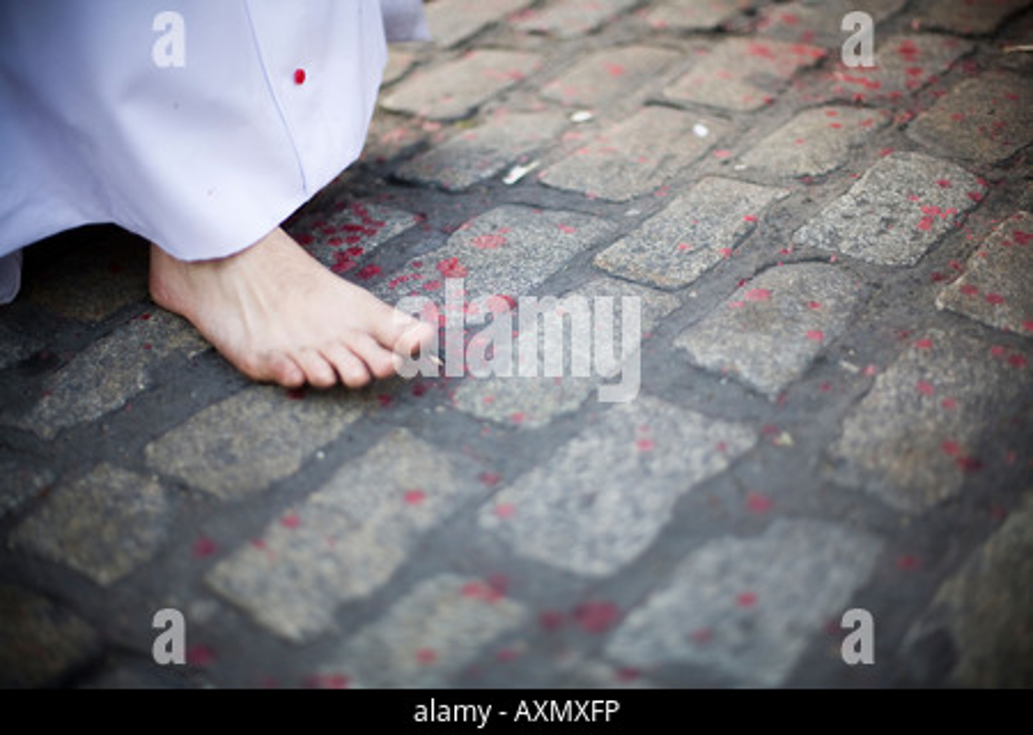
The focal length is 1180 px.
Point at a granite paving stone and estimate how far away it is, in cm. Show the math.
Pixel: (345, 536)
Edge pixels: (244, 609), (460, 458)
Size in pixels = √((460 − 244)² + (609 − 458)²) = 264 px
Actual size ≈ 20.0 cm
Depth = focal length × actual size ÷ size in pixels = 1180 × 20.0 ÷ 264 = 89.4 cm
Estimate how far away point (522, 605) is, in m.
0.84
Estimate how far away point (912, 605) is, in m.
0.82
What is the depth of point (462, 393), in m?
1.00
